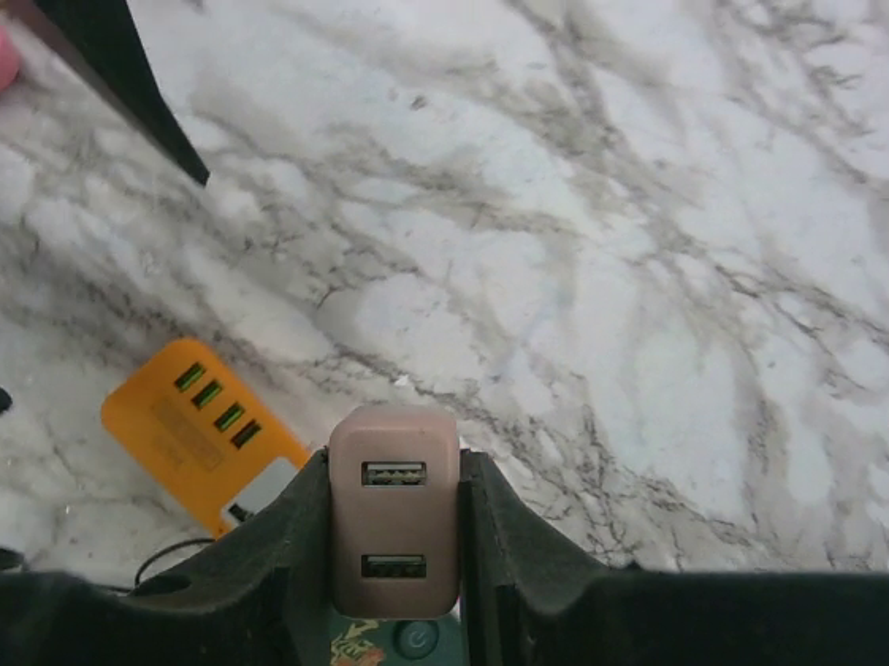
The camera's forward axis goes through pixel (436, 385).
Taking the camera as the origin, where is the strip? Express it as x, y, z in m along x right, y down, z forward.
[-0.092, 0.017, 0.244]

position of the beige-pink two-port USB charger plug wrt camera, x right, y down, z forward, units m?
[-0.008, 0.024, 0.119]

